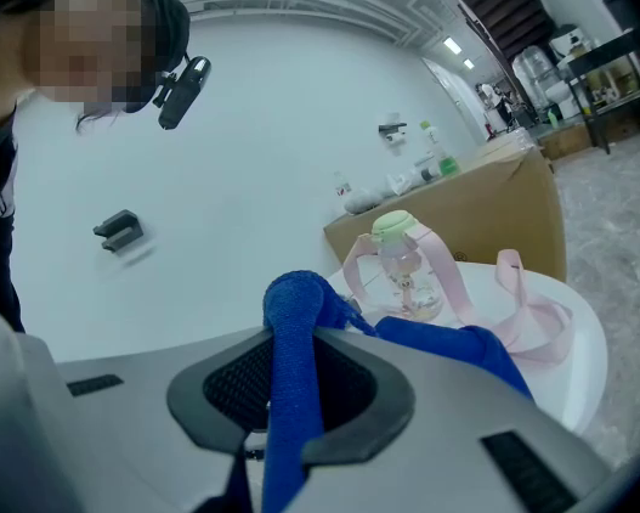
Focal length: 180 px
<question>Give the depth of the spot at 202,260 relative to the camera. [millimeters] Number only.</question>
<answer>675</answer>
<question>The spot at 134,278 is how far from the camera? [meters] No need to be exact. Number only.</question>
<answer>0.54</answer>
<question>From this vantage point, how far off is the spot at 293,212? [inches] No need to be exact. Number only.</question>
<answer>34</answer>
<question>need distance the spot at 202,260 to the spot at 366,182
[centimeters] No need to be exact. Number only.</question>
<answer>101</answer>
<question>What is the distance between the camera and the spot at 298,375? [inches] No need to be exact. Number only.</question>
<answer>3</answer>
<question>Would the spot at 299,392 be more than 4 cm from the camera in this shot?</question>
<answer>yes</answer>
